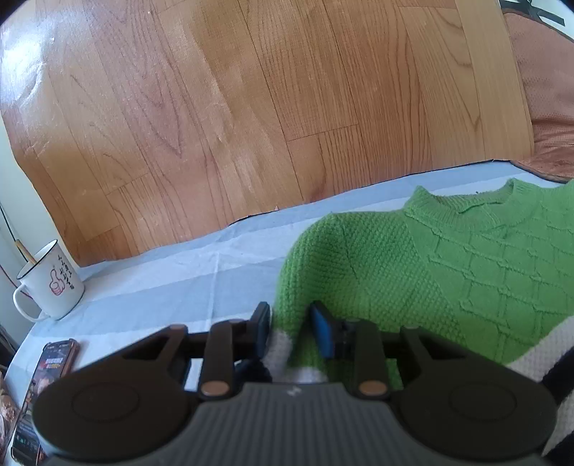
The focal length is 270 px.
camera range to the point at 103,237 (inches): 13.3
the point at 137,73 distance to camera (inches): 8.6
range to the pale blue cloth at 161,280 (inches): 10.1
